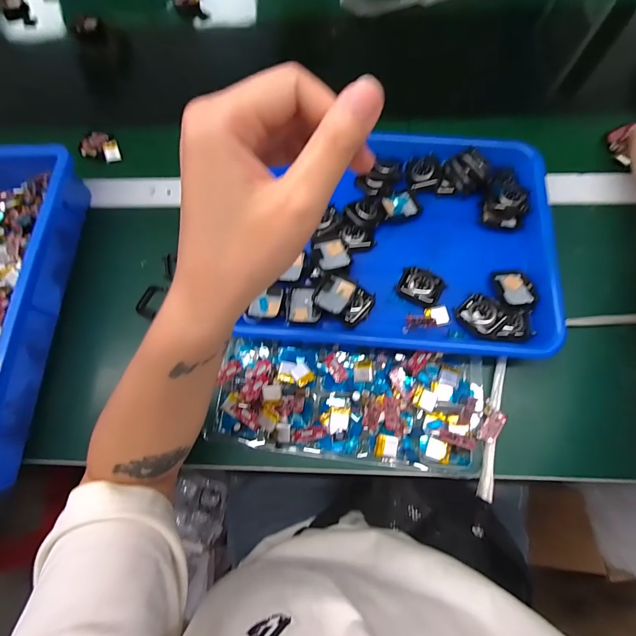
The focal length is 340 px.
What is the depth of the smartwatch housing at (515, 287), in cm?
33.7
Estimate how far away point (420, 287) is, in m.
0.337
